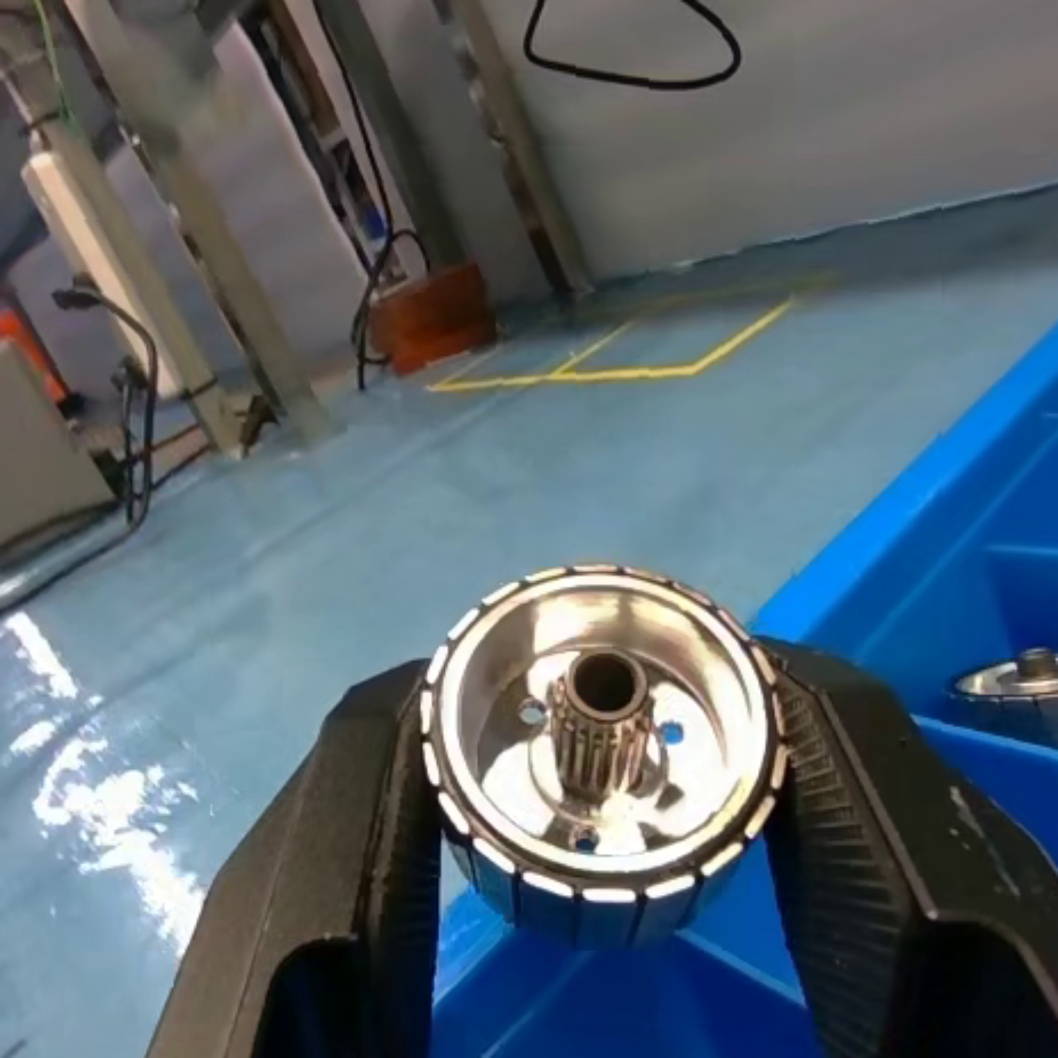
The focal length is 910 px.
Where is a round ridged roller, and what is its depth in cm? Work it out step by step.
Position in the image: (606, 759)
Endpoints: (575, 568), (634, 945)
Apparent span = √((634 - 575)² + (945 - 568)²) = 382 px
Actual span ≈ 3.7 cm
Distance from the camera = focal length · actual span / apparent span = 910 · 3.7 / 382 = 8.8 cm
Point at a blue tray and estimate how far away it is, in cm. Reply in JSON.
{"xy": [1008, 526], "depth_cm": 19.1}
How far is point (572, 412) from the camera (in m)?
0.59
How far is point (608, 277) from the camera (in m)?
0.88
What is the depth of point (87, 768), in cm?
38.2
